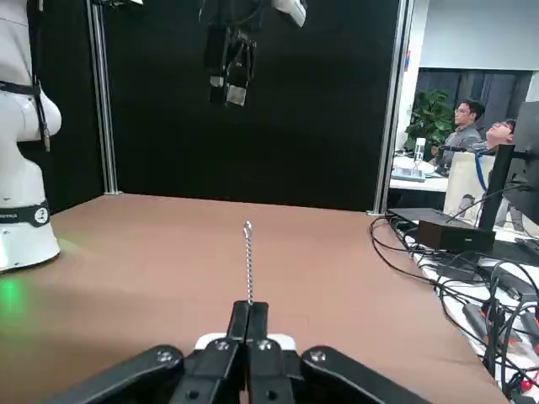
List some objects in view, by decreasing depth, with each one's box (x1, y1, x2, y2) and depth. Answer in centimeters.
white tote bag: [444, 152, 495, 224]; 140.3 cm
black box: [415, 220, 495, 252]; 94.0 cm
black cable: [484, 295, 503, 380]; 59.7 cm

